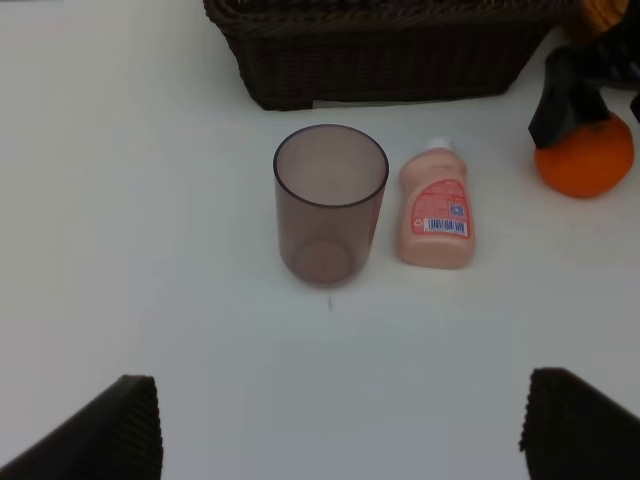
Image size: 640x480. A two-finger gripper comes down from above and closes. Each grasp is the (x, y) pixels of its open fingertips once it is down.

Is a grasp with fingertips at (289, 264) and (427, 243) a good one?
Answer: No

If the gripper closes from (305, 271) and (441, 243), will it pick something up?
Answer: No

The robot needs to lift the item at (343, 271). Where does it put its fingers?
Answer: [[256, 198], [397, 210]]

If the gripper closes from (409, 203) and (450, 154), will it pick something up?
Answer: No

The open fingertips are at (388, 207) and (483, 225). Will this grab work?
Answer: No

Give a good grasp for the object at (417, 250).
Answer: [[388, 181], [471, 194]]

